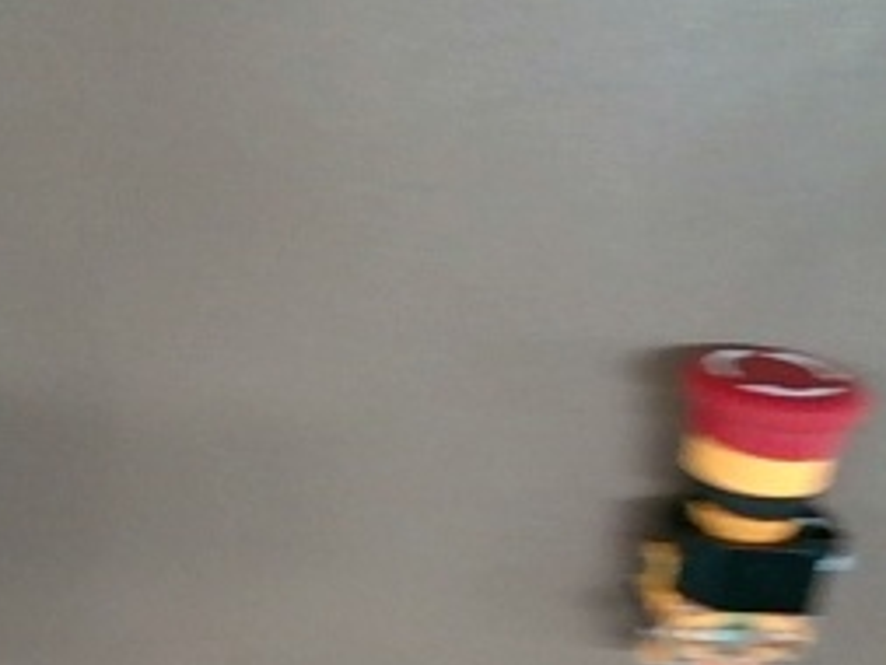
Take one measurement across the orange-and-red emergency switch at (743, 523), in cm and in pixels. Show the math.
Physical size ~ 4.4 cm
Edges: (659, 502), (846, 549)
Size in the image = sqrt((846 - 659)**2 + (549 - 502)**2) = 193 px
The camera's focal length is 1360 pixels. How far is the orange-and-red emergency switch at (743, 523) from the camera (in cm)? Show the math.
Depth = focal length * physical size / size in the image = 1360 * 4.4 / 193 = 31.0 cm
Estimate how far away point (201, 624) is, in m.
0.336
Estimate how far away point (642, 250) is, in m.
0.303
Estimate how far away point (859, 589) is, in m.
0.338
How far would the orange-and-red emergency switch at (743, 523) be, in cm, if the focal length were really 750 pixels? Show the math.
Depth = focal length * physical size / size in the image = 750 * 4.4 / 193 = 17.1 cm
